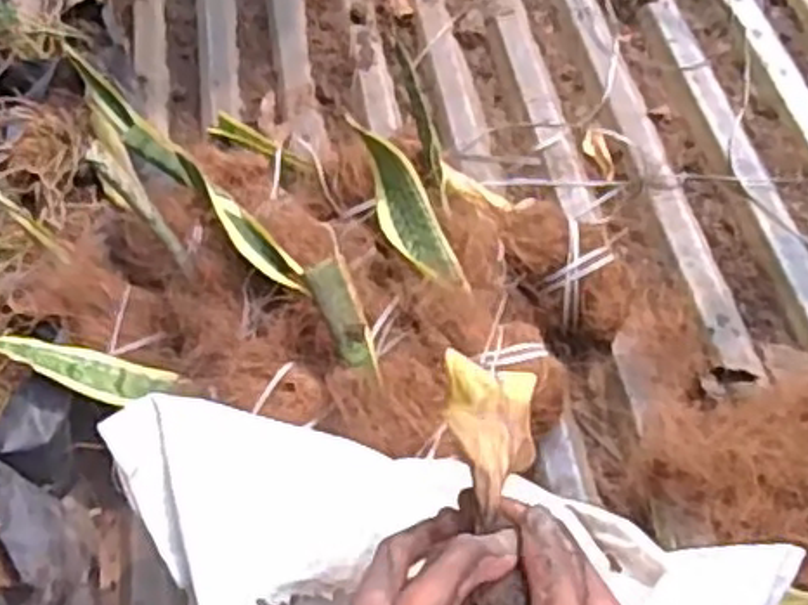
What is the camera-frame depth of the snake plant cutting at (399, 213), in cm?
82.5
